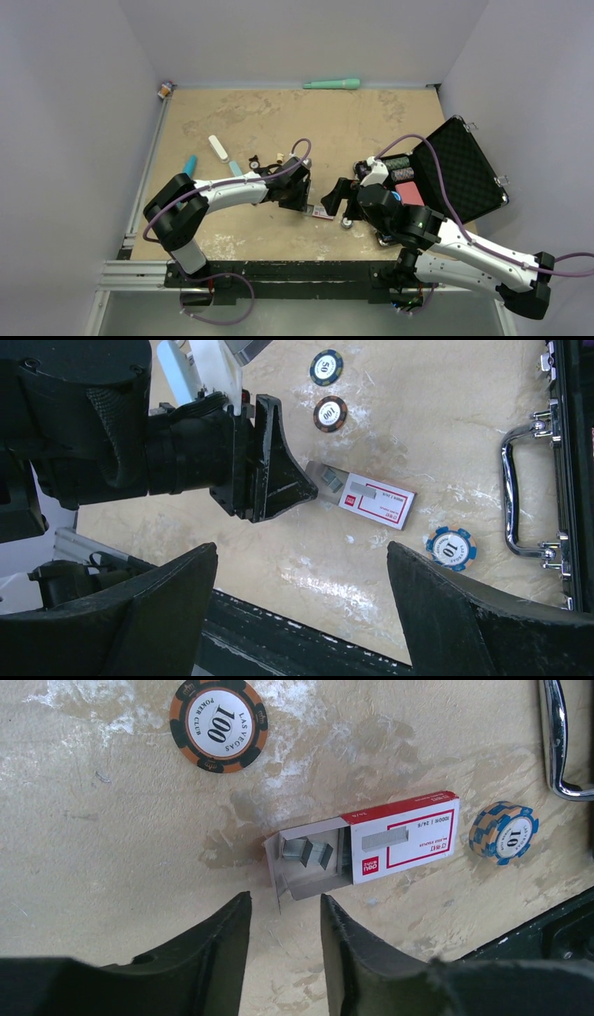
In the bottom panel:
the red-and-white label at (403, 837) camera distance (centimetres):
16.4
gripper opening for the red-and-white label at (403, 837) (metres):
0.039
